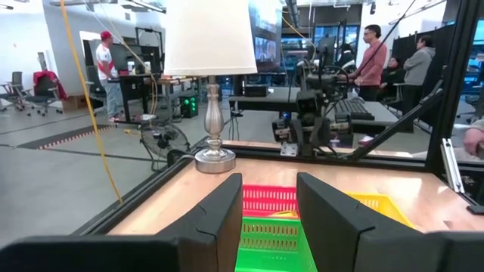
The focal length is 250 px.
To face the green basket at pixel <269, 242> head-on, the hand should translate 1.2 inches right and 9.6 inches down.
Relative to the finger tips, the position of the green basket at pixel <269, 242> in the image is lower.
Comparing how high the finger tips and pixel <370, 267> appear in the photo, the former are higher.
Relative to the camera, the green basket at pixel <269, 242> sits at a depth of 15.9 inches.
